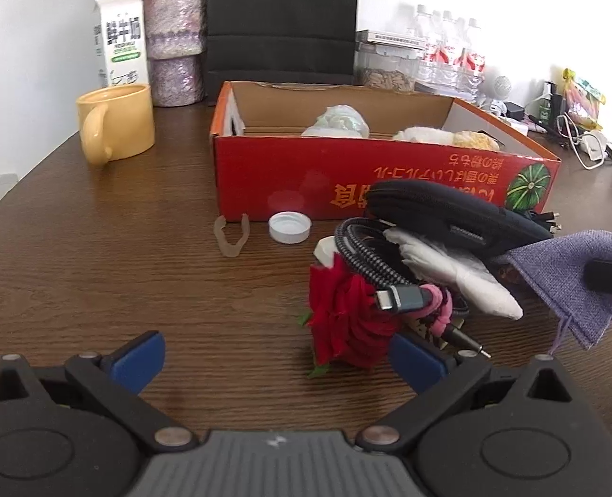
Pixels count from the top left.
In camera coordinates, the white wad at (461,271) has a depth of 0.17 m.
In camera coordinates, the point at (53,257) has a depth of 0.22 m.
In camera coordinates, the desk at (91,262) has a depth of 0.22 m.
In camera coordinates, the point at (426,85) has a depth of 0.59 m.
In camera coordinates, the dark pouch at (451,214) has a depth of 0.18 m.
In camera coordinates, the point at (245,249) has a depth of 0.24 m.
